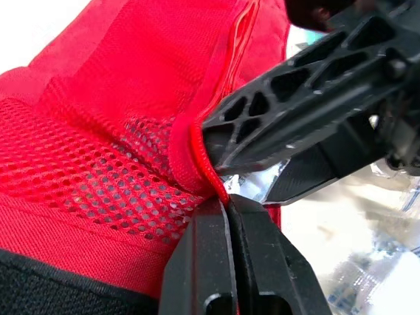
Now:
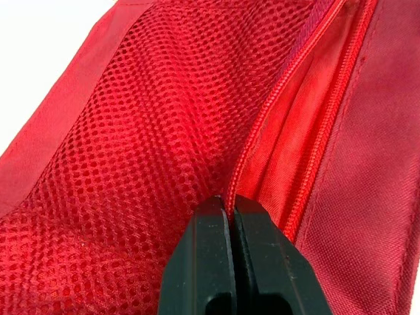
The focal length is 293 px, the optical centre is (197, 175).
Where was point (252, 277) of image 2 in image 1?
on the gripper
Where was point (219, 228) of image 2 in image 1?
on the gripper
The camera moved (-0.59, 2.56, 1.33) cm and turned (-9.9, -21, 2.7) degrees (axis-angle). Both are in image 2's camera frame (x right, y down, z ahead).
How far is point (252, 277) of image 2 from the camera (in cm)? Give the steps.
Same point in image 1: it moves with the camera, so can't triangulate
Depth by eye ~ 6.0 cm
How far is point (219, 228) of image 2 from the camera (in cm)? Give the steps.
Same point in image 1: it moves with the camera, so can't triangulate
Depth by eye ~ 7.0 cm
